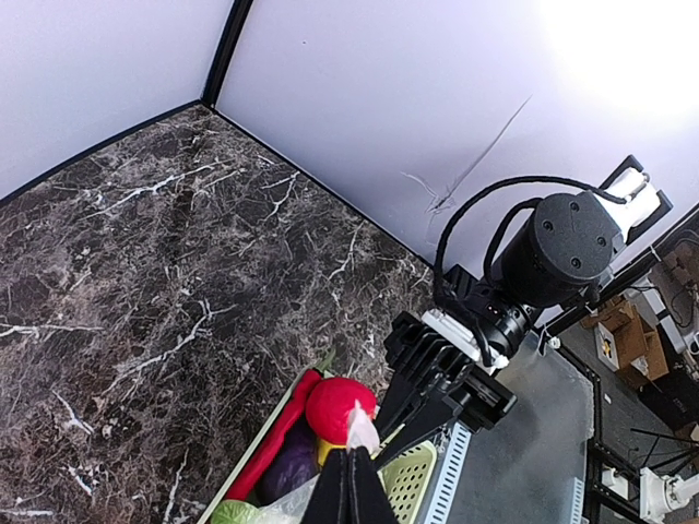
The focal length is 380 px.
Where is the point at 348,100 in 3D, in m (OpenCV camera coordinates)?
(0.018, -0.337, 0.728)

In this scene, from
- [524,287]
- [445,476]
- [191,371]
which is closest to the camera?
[524,287]

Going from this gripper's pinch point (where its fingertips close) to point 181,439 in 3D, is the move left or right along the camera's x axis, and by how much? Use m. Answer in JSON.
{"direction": "left", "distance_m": 0.189}

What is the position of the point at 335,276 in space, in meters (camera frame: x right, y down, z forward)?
(-0.007, 0.023, 0.650)

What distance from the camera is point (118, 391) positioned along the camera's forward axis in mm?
377

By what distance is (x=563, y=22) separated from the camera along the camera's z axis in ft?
1.54

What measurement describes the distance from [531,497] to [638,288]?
0.48 m

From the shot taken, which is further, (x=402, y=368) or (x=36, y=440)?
(x=36, y=440)

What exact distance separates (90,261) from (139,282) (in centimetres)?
8.2

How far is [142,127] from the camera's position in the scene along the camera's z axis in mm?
648

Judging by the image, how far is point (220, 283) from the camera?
53.7 cm

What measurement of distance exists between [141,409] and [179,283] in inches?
7.53

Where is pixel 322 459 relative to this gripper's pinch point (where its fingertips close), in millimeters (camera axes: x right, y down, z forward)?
(-23, 174, 304)

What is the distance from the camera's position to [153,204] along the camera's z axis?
55.9 centimetres

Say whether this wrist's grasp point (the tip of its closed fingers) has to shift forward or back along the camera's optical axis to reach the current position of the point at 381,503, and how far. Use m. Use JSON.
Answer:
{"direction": "back", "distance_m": 0.028}

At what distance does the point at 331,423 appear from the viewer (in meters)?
0.36

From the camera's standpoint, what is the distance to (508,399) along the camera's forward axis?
20.8 cm

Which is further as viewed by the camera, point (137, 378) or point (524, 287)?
point (137, 378)

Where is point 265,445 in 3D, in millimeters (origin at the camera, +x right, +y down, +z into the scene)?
(-78, 191, 355)

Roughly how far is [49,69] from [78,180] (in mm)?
195

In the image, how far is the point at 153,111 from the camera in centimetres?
68.6

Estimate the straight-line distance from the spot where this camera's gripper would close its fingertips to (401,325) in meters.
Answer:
0.09

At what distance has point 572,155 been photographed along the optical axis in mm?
596

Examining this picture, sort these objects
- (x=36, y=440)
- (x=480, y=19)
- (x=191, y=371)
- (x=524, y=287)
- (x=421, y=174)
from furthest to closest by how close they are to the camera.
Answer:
(x=421, y=174) → (x=480, y=19) → (x=191, y=371) → (x=36, y=440) → (x=524, y=287)

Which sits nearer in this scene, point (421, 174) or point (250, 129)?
point (421, 174)

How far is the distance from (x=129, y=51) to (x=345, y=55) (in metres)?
0.41

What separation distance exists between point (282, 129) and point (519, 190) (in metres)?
0.54
